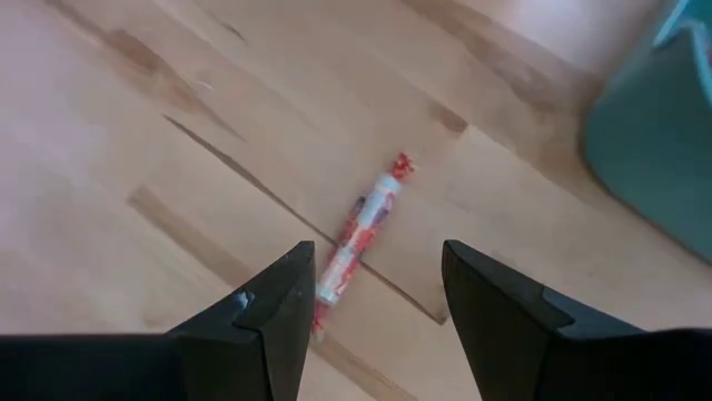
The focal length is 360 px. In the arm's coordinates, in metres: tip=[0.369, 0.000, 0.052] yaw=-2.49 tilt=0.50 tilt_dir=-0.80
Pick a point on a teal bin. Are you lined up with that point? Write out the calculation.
Teal bin: at (649, 124)
Where the gripper would land: (384, 255)
Offset right in the picture ≈ 0.093 m
Offset up in the picture ≈ 0.047 m
Picture right, in the arm's axes = (cos(yaw), sin(yaw)) = (cos(-2.49), sin(-2.49)) = (-0.795, -0.606)
Picture up, in the arm's axes = (-sin(yaw), cos(yaw)) = (0.606, -0.795)
Move = offset right · picture right + offset up · picture up = 0.093 · (-0.795, -0.606) + 0.047 · (0.606, -0.795) = (-0.045, -0.094) m
Goal = tip + move = (0.369, 0.000) + (-0.045, -0.094) = (0.324, -0.094) m
Length of the move = √((-0.045)² + (-0.094)²) = 0.104 m
Lined up (within 0.02 m)? 0.104 ≥ 0.02, so no
